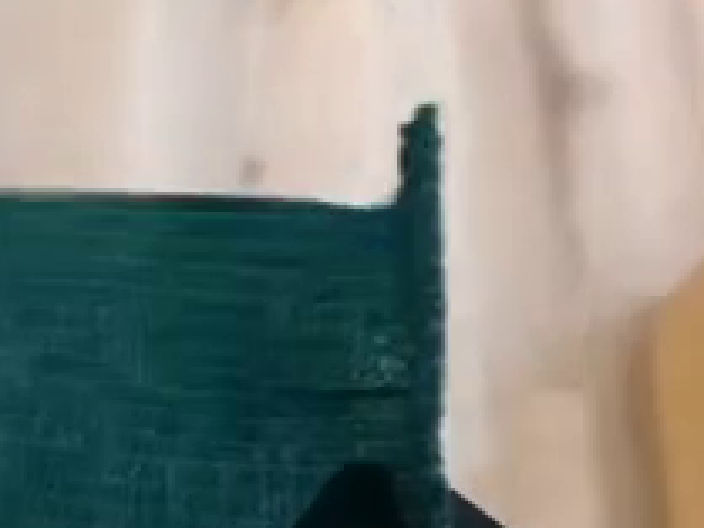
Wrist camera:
### For the log: distance between point (x=146, y=445) and point (x=210, y=344) in cm?
1.4 centimeters

### In this picture, how far from the camera is point (x=567, y=425) in cm?
41.6 centimeters

### point (x=378, y=31) or point (x=274, y=482) nearer to camera
point (x=274, y=482)

### What is the distance between the camera and point (x=355, y=1) in cm?
45.6 centimeters

### the depth at point (x=210, y=344) in cm?
13.3 centimeters

### Let me know the depth of point (x=146, y=445). Report lengths in cm.
13.0 centimeters

### depth of point (x=469, y=42)
Report lengths in cm.
47.3 centimeters

